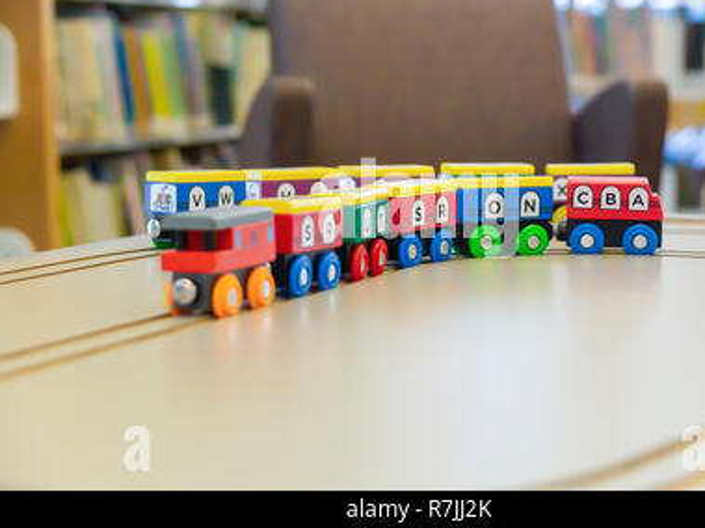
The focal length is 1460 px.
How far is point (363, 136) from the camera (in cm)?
226.5
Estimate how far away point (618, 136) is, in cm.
207.3
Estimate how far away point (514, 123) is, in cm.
230.9
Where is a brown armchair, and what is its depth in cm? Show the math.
Position in the image: (434, 80)
Edge pixels: (274, 66), (665, 106)
Size in pixels = √((665 - 274)² + (106 - 66)²) = 393 px
Real size ≈ 62.0 cm
Distance from the camera = focal length × real size / size in pixels = 1460 × 62.0 / 393 = 230.3 cm
